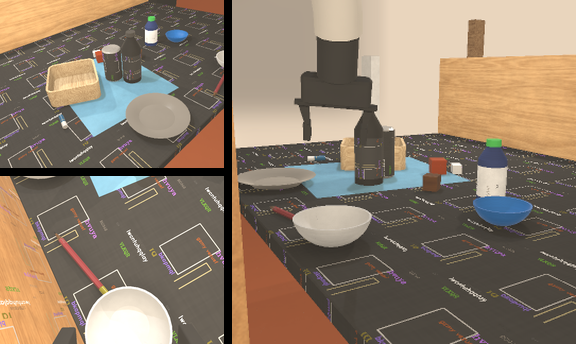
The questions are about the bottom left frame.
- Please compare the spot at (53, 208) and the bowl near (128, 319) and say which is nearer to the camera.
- the bowl near (128, 319)
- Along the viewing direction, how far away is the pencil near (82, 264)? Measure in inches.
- around 11.5 inches
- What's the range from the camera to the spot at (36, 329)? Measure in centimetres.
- around 46.3 centimetres
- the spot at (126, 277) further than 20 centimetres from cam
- yep
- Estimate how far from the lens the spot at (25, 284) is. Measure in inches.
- around 20.9 inches
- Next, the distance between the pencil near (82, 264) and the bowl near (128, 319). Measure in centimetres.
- around 11.7 centimetres
